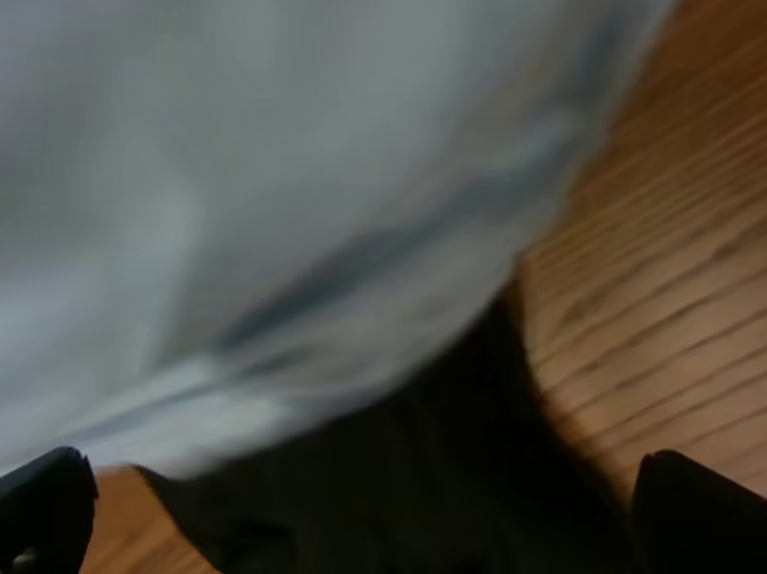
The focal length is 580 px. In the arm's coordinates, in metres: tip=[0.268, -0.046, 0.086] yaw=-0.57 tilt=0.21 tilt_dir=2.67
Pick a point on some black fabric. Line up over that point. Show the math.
Black fabric: pixel (433, 496)
Where the gripper would land: (431, 247)
Offset right in the picture ≈ 0.008 m
Offset up in the picture ≈ -0.099 m
Picture right, in the arm's axes = (cos(yaw), sin(yaw)) = (cos(-0.57), sin(-0.57)) = (0.842, -0.540)
Picture up, in the arm's axes = (-sin(yaw), cos(yaw)) = (0.540, 0.842)
Move = offset right * picture right + offset up * picture up = 0.008 * (0.842, -0.540) + (-0.099) * (0.540, 0.842) = (-0.047, -0.088) m
Goal = tip + move = (0.268, -0.046) + (-0.047, -0.088) = (0.221, -0.134) m
Length of the move = sqrt((-0.047)^2 + (-0.088)^2) = 0.100 m
Lined up already (within 0.02 m)? 0.100 >= 0.02, so no
